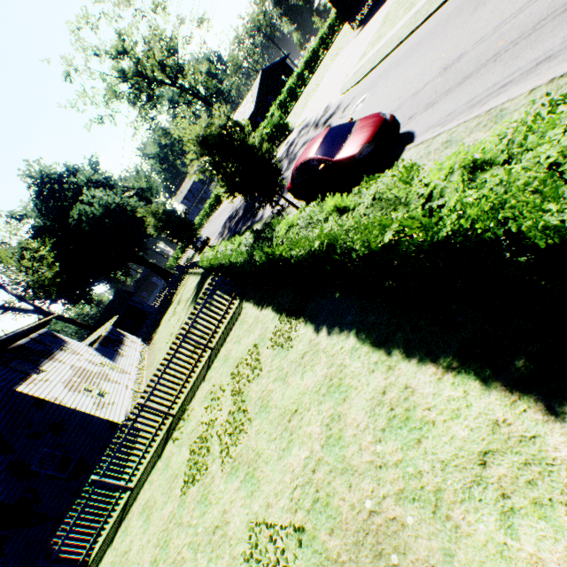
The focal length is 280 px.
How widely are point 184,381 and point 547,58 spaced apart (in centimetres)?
1418

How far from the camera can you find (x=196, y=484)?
7.54 metres

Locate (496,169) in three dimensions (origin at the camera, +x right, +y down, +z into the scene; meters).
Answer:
(2.01, -1.07, 2.68)

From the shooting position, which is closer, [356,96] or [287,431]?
[287,431]

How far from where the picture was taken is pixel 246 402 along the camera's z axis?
25.0 ft

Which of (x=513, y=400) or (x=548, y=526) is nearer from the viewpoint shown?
(x=548, y=526)

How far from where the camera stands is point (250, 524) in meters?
5.21

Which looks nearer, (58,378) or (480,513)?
(480,513)

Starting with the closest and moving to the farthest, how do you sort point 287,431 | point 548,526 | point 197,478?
point 548,526, point 287,431, point 197,478

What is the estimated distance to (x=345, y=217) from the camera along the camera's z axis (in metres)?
4.73

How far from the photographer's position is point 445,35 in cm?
969

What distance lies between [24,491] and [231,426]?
44.4 ft

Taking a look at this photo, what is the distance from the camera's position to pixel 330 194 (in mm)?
10414

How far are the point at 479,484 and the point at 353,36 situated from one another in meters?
37.1

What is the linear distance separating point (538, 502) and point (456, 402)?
3.55 ft

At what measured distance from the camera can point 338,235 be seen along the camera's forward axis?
176 inches

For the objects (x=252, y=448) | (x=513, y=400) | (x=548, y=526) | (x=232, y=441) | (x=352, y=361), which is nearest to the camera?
(x=548, y=526)

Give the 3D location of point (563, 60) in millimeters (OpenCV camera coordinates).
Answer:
(4876, -3874, 4930)

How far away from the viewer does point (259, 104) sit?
157 ft

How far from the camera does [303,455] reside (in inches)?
198

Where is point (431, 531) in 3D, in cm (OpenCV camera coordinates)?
(158, 264, 302)

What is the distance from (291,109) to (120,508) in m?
46.7

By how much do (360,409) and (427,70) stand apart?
35.7 feet
